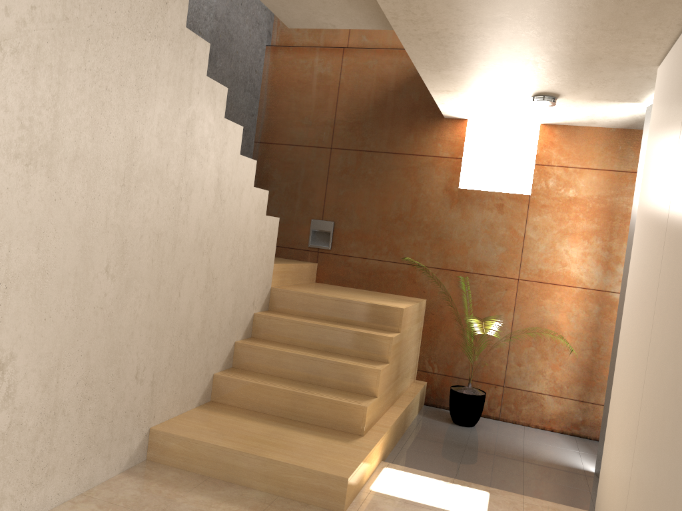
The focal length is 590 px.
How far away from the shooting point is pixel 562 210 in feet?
16.0

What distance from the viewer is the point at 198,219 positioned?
3.44 metres

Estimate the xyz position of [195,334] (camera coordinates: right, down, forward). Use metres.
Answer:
(-0.88, 0.48, 3.58)

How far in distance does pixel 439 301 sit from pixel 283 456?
248cm

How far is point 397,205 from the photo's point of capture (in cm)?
528

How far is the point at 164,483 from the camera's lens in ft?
9.82

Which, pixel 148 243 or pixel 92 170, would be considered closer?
pixel 92 170

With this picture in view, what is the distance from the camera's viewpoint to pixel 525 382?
4946 millimetres

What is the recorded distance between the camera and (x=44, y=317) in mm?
2426

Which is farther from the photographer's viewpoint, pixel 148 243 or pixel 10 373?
pixel 148 243

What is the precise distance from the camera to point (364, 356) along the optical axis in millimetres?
4074

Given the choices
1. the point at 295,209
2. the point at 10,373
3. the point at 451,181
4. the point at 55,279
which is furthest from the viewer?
the point at 295,209

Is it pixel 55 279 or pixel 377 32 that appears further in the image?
pixel 377 32

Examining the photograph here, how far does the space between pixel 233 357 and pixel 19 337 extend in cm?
190

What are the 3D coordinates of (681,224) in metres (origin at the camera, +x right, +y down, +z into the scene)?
(1.30, -0.12, 2.25)

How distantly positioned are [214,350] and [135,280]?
1.02 meters

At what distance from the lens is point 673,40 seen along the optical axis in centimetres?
285

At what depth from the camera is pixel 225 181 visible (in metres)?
3.68

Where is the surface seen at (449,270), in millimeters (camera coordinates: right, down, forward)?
(942, 130, 5143)

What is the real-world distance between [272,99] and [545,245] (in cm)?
284

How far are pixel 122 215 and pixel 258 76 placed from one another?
10.5 ft

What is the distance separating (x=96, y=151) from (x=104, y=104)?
0.69 feet

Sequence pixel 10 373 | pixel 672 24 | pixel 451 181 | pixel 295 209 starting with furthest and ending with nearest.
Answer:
pixel 295 209 → pixel 451 181 → pixel 672 24 → pixel 10 373
